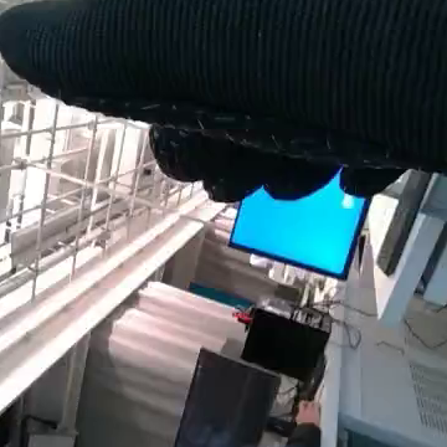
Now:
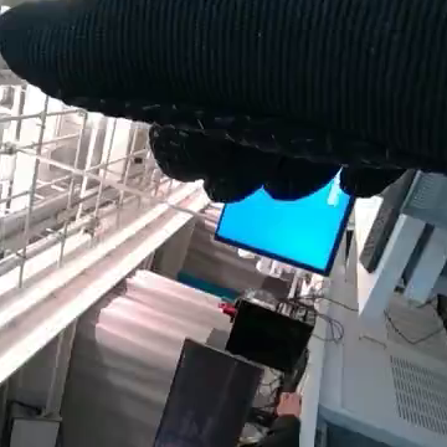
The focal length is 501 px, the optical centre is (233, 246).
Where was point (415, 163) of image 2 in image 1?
on the gripper
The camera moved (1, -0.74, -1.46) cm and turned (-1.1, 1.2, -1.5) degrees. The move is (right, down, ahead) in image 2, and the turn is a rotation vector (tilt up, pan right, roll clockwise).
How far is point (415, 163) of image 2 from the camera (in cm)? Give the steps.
In image 1: it moves with the camera, so can't triangulate
Depth ~ 6.4 cm
